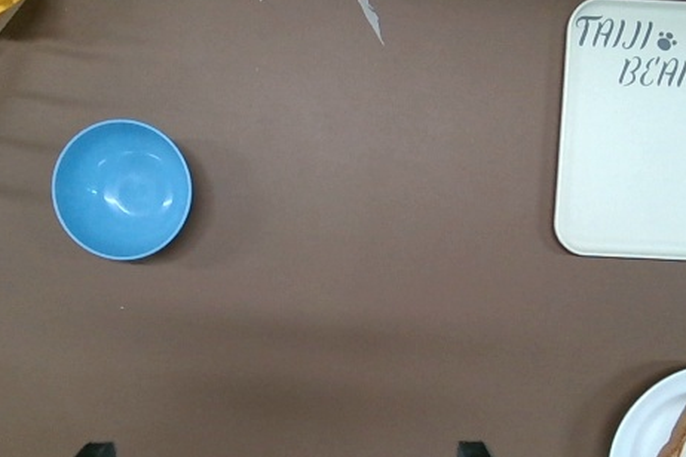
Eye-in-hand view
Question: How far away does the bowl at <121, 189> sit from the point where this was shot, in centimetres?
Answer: 58.6

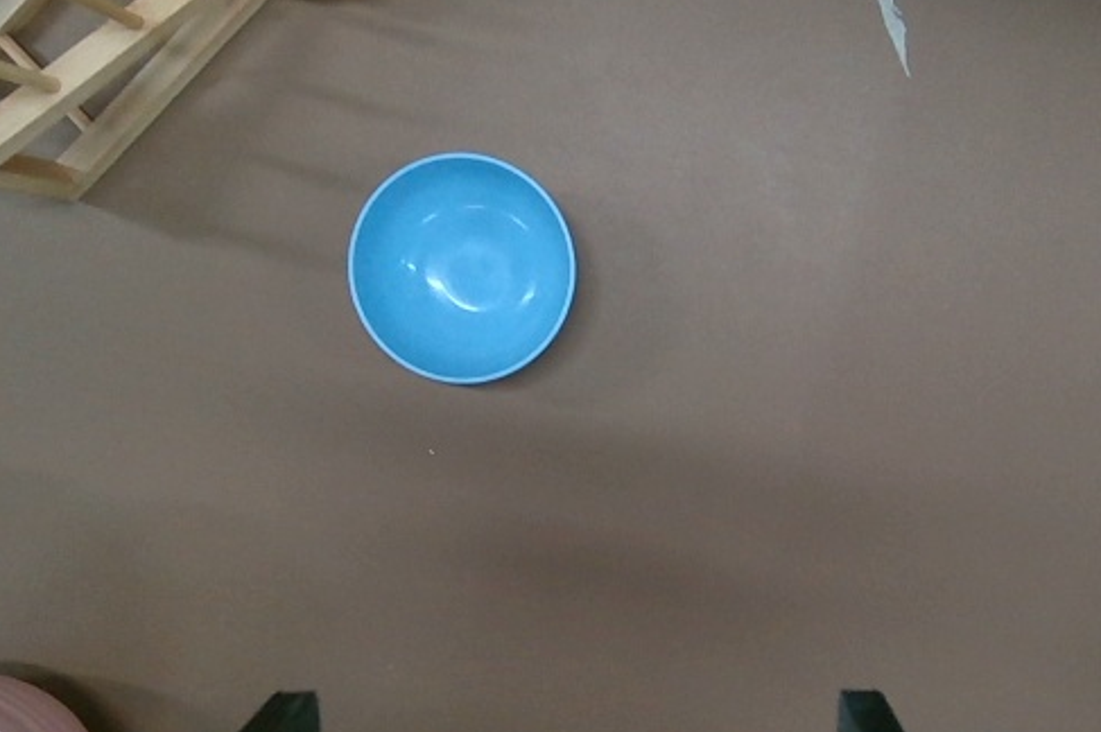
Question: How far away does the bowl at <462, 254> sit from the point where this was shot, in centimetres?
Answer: 55.0

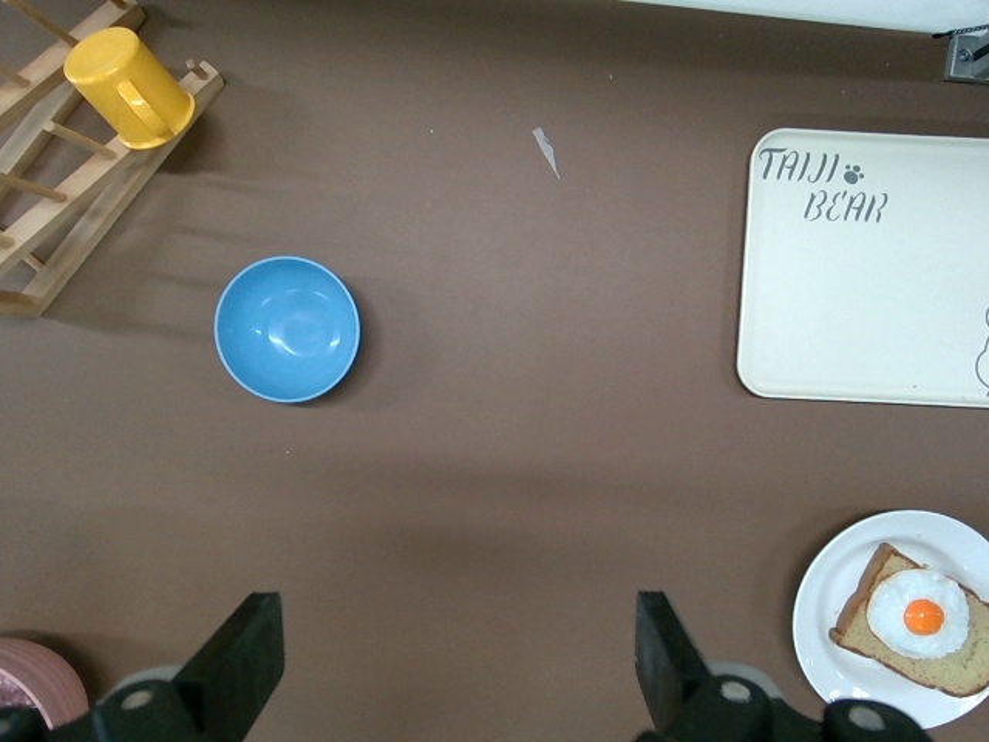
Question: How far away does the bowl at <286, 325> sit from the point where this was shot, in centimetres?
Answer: 58.6

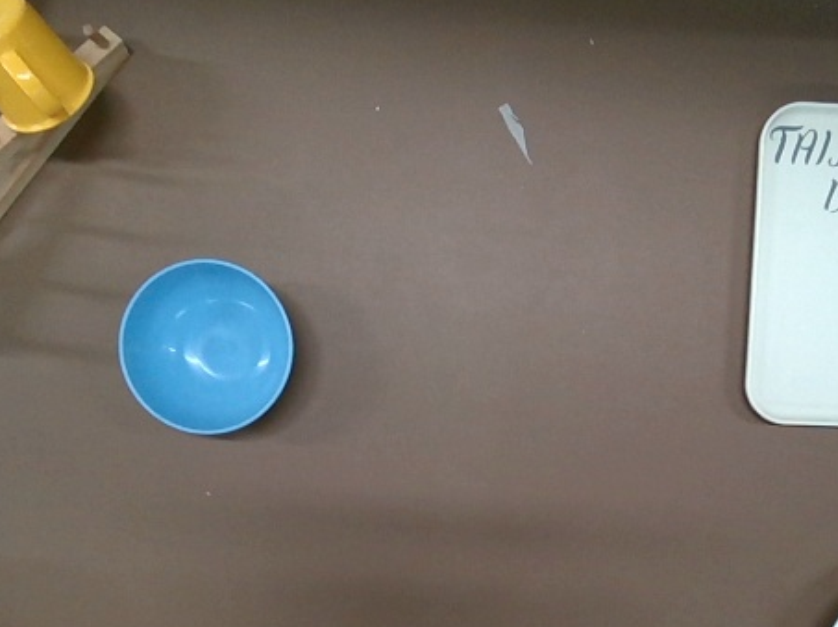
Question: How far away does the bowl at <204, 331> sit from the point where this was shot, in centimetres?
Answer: 58.4

